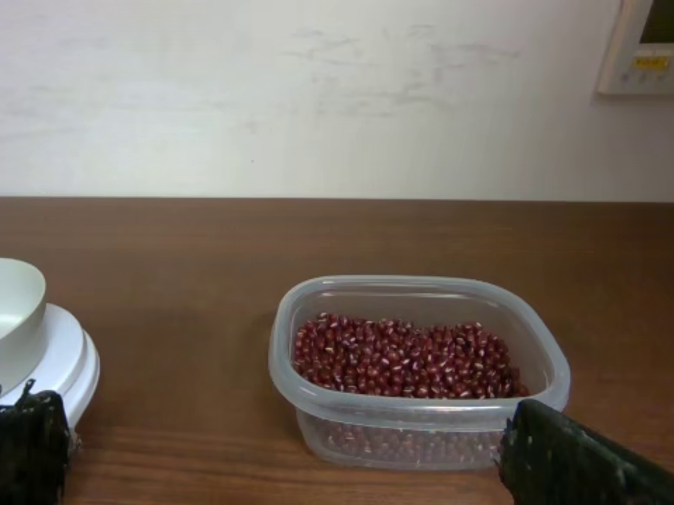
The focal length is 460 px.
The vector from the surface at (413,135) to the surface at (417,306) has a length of three hundred thirty-four millimetres.
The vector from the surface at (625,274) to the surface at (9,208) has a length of seven hundred thirty-nine millimetres.
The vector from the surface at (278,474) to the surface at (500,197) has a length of five hundred two millimetres.
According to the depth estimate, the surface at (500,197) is six hundred forty-six millimetres from the camera.
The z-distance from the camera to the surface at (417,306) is three hundred twenty-four millimetres.
